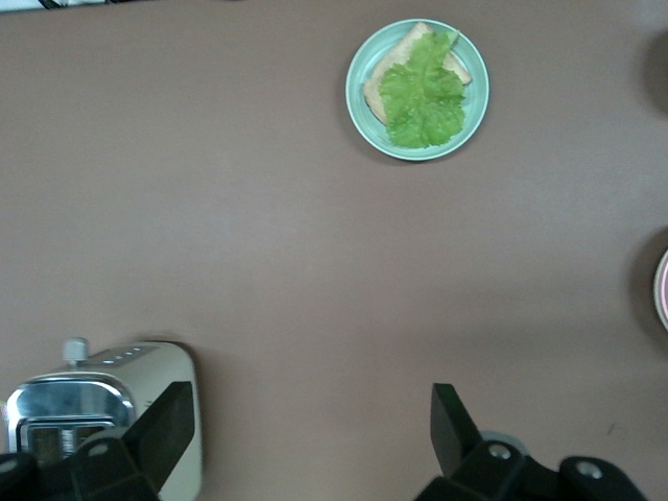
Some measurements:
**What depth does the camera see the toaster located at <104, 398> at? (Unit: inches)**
17.1 inches

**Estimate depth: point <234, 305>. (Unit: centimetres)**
60.0 centimetres

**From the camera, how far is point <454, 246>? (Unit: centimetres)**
58.5 centimetres

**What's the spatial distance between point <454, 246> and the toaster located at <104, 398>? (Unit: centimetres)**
47.7 centimetres

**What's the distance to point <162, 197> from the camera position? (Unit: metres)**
0.605 metres

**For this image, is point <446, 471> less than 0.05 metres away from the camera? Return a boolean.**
false

